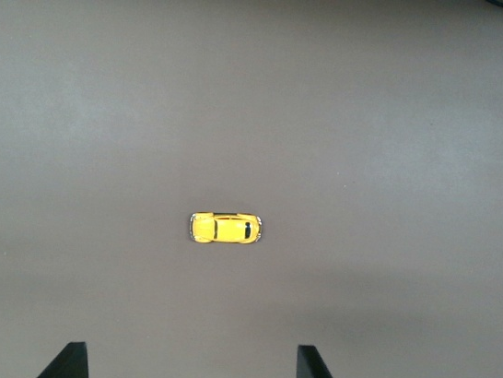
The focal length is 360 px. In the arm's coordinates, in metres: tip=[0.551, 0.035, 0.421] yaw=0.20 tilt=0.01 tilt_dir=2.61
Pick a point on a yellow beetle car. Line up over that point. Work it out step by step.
Yellow beetle car: at (209, 226)
Where the gripper would land: (212, 234)
Offset right in the picture: about -0.004 m
Offset up in the picture: about 0.012 m
Picture right, in the arm's axes = (cos(yaw), sin(yaw)) = (cos(0.20), sin(0.20)) = (0.980, 0.199)
Picture up, in the arm's axes = (-sin(yaw), cos(yaw)) = (-0.199, 0.980)
Move = offset right * picture right + offset up * picture up = -0.004 * (0.980, 0.199) + 0.012 * (-0.199, 0.980) = (-0.006, 0.011) m
New position = tip + move = (0.551, 0.035) + (-0.006, 0.011) = (0.545, 0.046) m
Length of the move = sqrt((-0.006)^2 + 0.011^2) = 0.013 m
Already lined up (within 0.02 m)? 0.013 < 0.02, so yes
